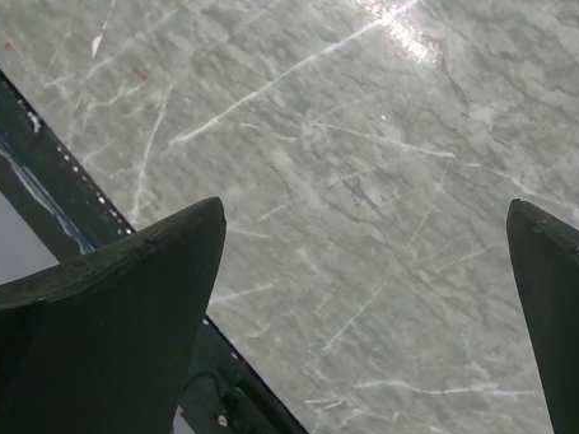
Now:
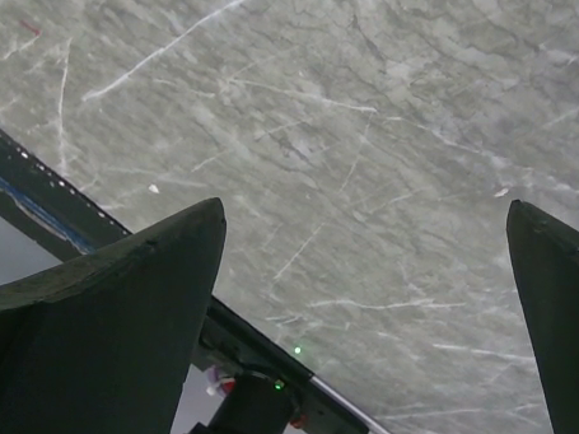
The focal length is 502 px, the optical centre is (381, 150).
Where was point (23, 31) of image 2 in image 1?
[133, 77]
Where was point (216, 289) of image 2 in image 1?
[257, 361]
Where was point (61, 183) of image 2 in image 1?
[128, 231]
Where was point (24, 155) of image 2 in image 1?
[101, 200]
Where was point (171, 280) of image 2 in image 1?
on the gripper
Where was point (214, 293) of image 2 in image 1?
[253, 365]
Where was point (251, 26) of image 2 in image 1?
[342, 70]
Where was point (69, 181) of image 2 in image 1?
[136, 229]
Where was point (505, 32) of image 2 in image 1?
out of view
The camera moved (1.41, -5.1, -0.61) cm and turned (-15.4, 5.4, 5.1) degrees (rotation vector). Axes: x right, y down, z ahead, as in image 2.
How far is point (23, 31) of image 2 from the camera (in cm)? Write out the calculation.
In image 1: (133, 77)
Lens distortion: small
Without the rotation = (133, 77) rotated by (15.4, -5.4, -5.1) degrees = (36, -50)
Disparity in y = -50 - 31 = -81 px
Pixels from centre = -50 - 150 = -200 px
Depth = (focal length * move down - pixels from centre * move ahead) / disparity = (502 * (-5.1) - (-200) * (-0.61)) / (-81) = (-2560.2 - 122) / (-81) = -2682.2 / (-81) = 33.1 cm
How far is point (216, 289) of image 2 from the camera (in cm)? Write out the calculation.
In image 1: (257, 361)
Lens distortion: small
Without the rotation = (257, 361) rotated by (15.4, -5.4, -5.1) degrees = (229, 230)
Disparity in y = 230 - 289 = -59 px
Pixels from centre = 230 - 150 = 80 px
Depth = (focal length * move down - pixels from centre * move ahead) / disparity = (502 * (-5.1) - 80 * (-0.61)) / (-59) = (-2560.2 - (-48.8)) / (-59) = -2511.4 / (-59) = 42.6 cm
